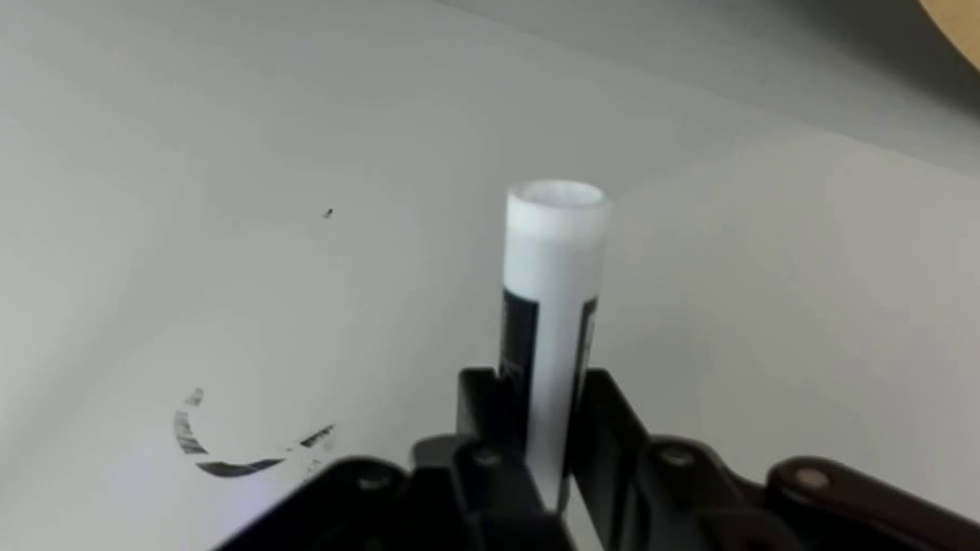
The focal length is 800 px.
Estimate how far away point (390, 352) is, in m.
0.283
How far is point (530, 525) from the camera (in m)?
0.102
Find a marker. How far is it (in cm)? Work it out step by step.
Location: (558, 210)
Edges: (501, 342), (589, 346)
Apparent size = sqrt((589 - 501)^2 + (346 - 342)^2) = 88 px
Actual size ≈ 1.6 cm
Distance = focal length * actual size / apparent size = 800 * 1.6 / 88 = 14.5 cm
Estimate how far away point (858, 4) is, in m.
0.756
